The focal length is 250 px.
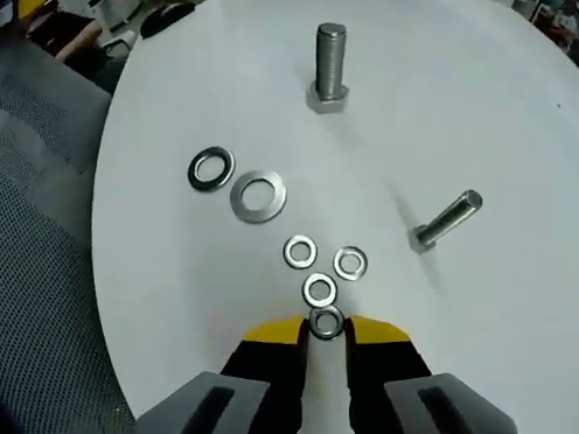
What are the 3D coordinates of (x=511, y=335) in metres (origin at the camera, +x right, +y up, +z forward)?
(0.146, -0.083, 0.101)

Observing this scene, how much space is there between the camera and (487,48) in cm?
21.5

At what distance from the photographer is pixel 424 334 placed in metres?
0.114

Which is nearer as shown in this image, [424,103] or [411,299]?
[411,299]

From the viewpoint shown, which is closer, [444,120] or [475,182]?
[475,182]

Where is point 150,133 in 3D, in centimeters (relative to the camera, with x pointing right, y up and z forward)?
(-12.9, 7.4, 19.1)

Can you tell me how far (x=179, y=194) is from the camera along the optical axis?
6.38 inches

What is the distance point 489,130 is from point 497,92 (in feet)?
0.272

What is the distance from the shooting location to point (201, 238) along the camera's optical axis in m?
0.148

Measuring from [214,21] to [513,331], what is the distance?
1.608 feet

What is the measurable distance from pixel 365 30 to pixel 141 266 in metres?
0.328

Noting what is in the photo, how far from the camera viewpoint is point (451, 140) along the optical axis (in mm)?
156

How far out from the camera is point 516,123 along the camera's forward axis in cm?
16.0

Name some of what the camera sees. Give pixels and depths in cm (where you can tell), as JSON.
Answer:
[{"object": "grey mesh chair", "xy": [19, 223]}, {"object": "upright threaded stud", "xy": [328, 65], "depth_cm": 14.1}, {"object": "round white table", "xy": [532, 106]}, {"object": "small washer", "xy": [327, 322], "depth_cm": 12.4}]

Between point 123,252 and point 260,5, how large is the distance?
1.265 ft

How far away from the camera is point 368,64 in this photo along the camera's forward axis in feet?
0.642

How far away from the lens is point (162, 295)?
13.8cm

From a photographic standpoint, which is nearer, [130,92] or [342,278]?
[342,278]
